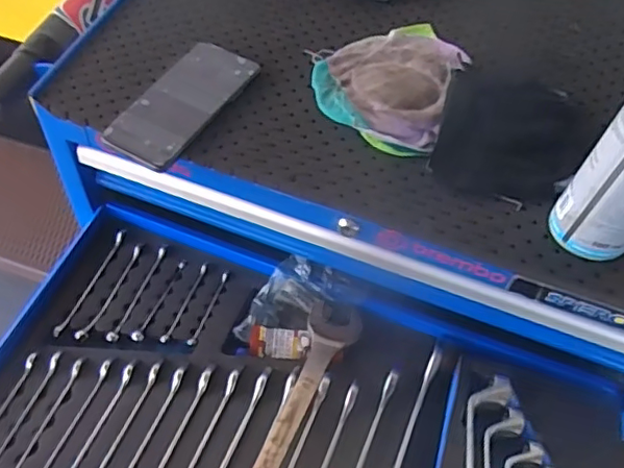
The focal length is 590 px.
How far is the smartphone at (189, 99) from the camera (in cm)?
55.8
